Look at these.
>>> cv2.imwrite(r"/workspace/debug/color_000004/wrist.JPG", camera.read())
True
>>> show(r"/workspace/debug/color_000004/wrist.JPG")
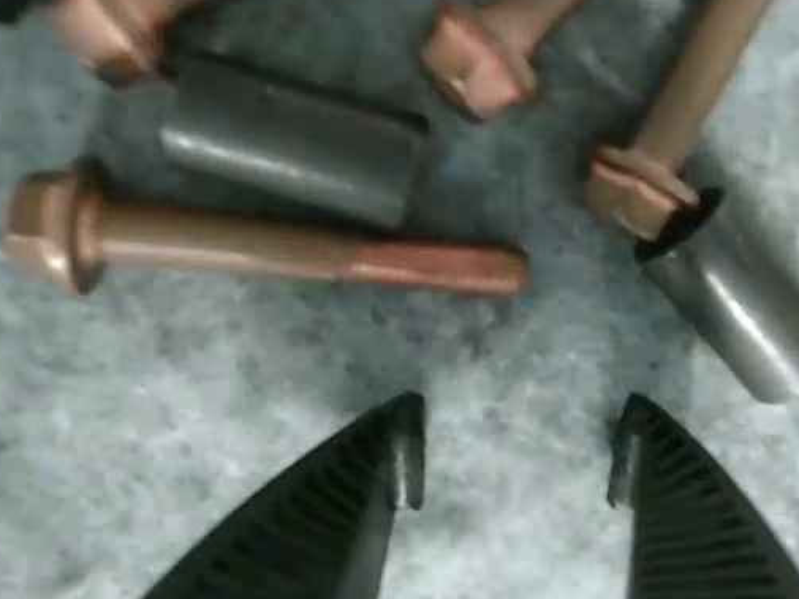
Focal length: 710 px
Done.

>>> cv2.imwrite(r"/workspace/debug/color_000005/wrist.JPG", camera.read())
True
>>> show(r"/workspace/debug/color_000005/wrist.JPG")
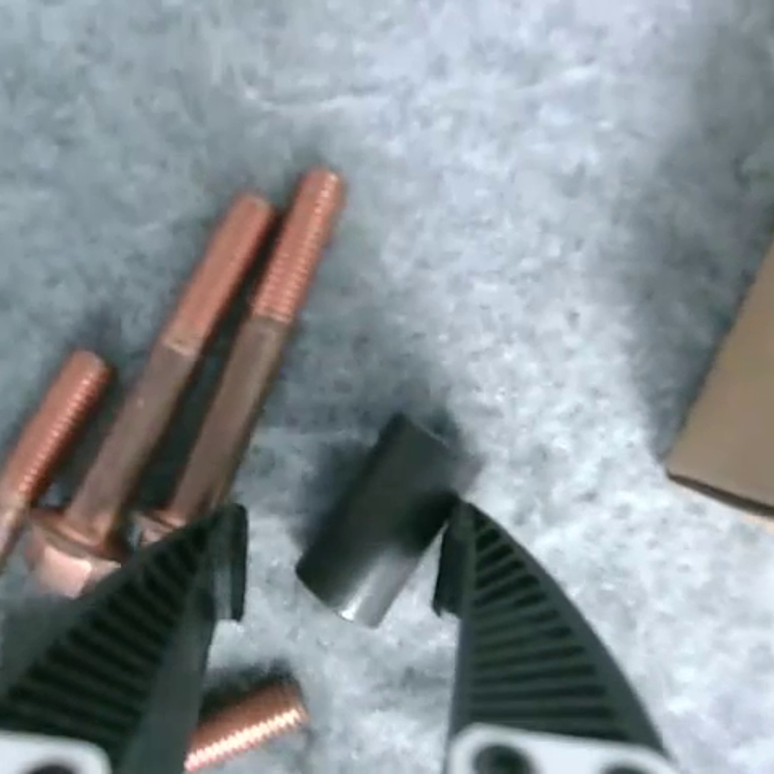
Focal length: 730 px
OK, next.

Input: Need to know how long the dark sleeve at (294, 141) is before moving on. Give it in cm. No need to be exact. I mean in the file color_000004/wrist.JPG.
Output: 4cm
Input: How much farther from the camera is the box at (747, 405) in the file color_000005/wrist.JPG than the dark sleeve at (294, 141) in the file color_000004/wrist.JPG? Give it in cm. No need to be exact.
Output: 2cm
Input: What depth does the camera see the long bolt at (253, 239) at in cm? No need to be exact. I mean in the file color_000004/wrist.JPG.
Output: 11cm
